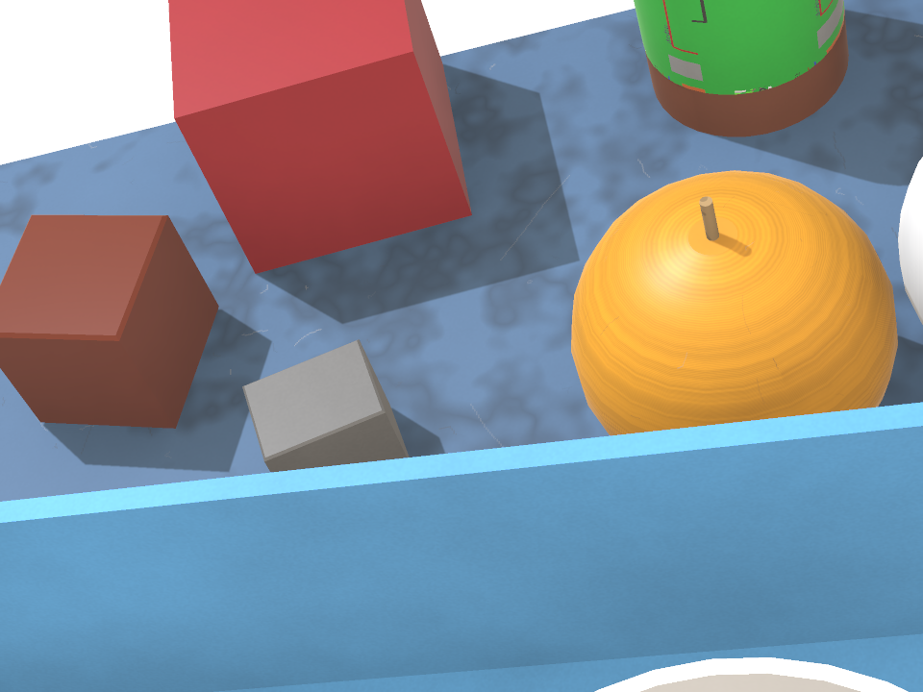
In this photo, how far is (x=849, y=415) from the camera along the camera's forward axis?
0.977 feet

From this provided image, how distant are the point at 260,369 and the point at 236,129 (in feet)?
0.194

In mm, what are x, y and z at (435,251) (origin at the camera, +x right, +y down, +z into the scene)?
(-7, -23, 444)

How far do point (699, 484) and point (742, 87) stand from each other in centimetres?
14.9

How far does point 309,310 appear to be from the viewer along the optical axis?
1.451 feet

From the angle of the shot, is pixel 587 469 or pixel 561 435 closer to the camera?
pixel 587 469

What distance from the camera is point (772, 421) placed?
0.301 metres

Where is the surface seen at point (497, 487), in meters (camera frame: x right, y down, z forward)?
(0.006, 0.025, 0.312)

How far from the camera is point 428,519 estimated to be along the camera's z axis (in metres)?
0.322

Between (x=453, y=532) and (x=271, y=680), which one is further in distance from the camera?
(x=271, y=680)

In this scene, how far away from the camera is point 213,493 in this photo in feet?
1.049

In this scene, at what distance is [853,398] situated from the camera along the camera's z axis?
1.138 feet

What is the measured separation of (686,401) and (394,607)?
6.9cm

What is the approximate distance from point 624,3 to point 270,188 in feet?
3.225

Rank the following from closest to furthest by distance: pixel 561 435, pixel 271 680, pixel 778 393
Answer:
pixel 778 393
pixel 271 680
pixel 561 435

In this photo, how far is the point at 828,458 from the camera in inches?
11.88

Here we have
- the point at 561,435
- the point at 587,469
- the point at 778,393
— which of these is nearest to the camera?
the point at 587,469

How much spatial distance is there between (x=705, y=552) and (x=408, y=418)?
0.349ft

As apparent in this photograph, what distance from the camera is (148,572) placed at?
0.340 metres

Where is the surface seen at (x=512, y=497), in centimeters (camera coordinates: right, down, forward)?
(0.9, 2.7, 31.5)

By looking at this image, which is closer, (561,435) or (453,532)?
(453,532)

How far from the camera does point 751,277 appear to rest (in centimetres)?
34.0

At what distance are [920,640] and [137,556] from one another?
0.497 feet
